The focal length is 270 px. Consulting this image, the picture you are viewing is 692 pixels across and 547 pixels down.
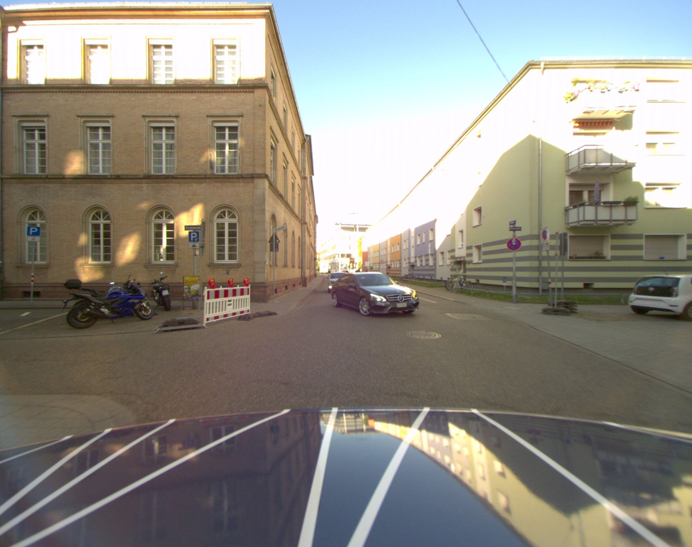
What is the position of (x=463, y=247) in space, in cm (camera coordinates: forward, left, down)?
(2277, -964, -217)

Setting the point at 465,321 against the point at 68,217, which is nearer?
the point at 465,321

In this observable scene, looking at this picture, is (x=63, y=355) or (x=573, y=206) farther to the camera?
(x=573, y=206)

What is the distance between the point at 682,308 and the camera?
8935 mm

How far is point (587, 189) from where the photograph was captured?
14999mm

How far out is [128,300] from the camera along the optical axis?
24.8 feet

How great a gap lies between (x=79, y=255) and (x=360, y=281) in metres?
13.2

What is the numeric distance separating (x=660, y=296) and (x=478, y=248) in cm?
1154

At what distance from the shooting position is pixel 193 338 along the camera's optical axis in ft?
21.9

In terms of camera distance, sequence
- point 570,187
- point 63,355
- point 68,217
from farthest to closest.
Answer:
1. point 570,187
2. point 68,217
3. point 63,355

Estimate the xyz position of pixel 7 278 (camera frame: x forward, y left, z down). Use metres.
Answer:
(12.10, 15.94, 0.25)

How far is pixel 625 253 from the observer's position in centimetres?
1478

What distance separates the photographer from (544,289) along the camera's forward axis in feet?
48.1

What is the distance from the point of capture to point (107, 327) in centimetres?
753

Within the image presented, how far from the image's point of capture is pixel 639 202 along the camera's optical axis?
14.8m

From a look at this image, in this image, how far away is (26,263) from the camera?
12.3 metres

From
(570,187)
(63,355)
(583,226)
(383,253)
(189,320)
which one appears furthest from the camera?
(383,253)

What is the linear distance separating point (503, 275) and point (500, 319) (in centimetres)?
875

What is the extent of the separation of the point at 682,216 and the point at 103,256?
29360 mm

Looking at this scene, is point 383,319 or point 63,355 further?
point 383,319

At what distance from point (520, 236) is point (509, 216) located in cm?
164

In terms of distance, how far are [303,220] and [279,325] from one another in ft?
58.2

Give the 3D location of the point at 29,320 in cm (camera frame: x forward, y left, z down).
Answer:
(889, 1093, 161)
